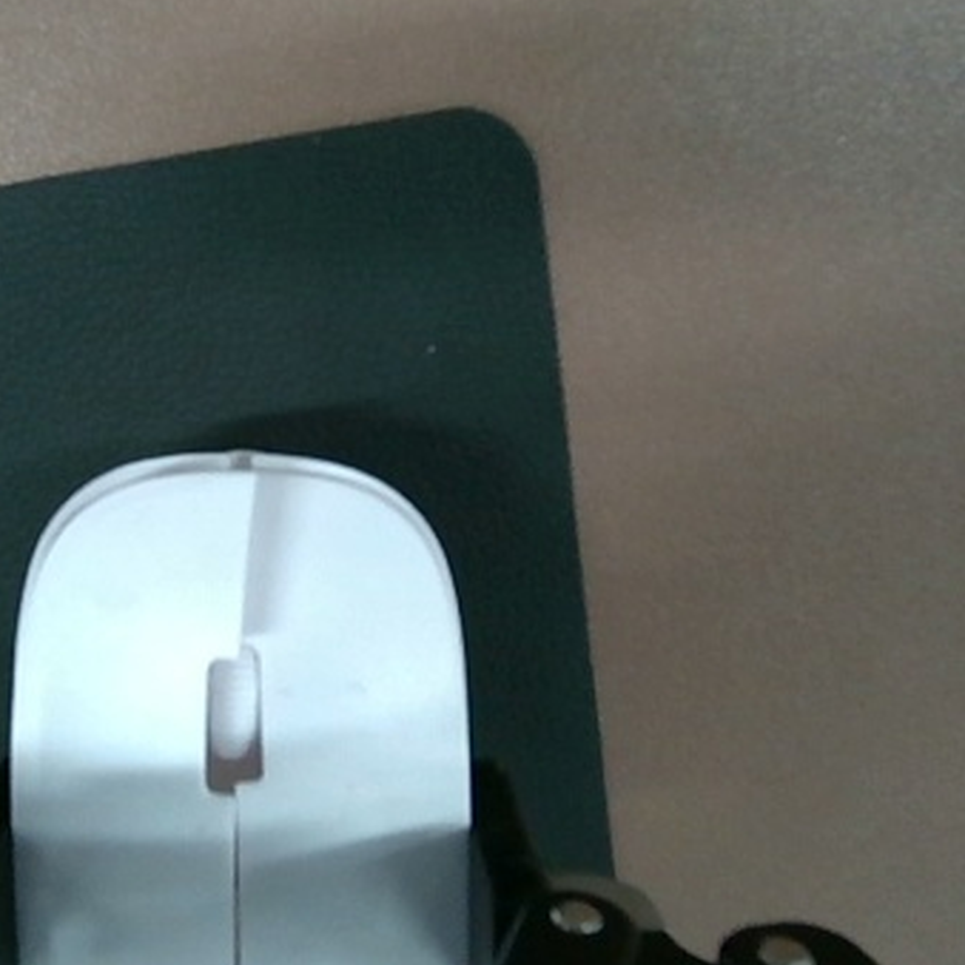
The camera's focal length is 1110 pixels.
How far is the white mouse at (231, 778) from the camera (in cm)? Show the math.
Real size ≈ 5.4 cm
Endpoints: (12, 778), (468, 778)
Size in the image = 468 - 12 = 456 px
Depth = focal length * real size / size in the image = 1110 * 5.4 / 456 = 13.1 cm
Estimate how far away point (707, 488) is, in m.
0.17
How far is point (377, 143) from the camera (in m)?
0.15
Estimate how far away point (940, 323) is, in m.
0.16
